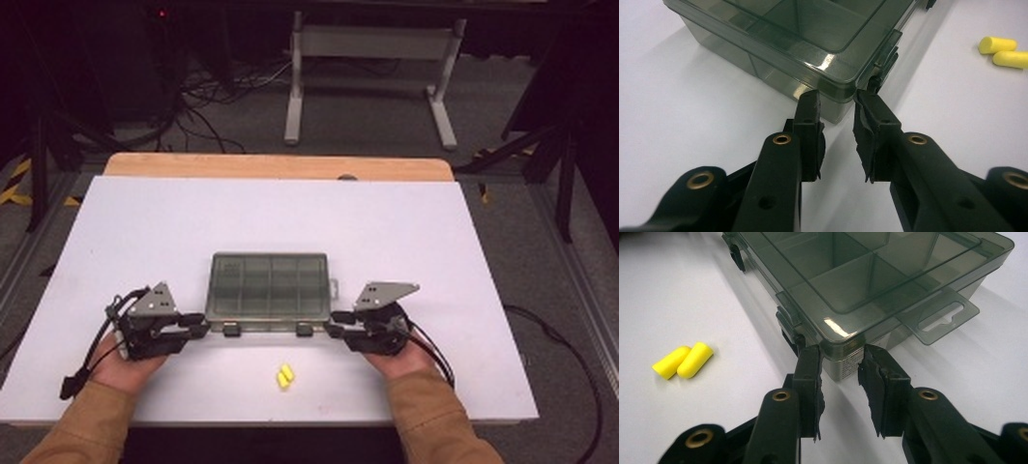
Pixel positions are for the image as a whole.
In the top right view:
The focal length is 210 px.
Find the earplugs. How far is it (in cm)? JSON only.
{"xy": [1002, 50], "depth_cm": 15.7}
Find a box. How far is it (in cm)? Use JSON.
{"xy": [821, 29], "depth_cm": 11.0}
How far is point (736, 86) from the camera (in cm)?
14.4
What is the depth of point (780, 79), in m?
0.126
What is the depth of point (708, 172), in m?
0.062
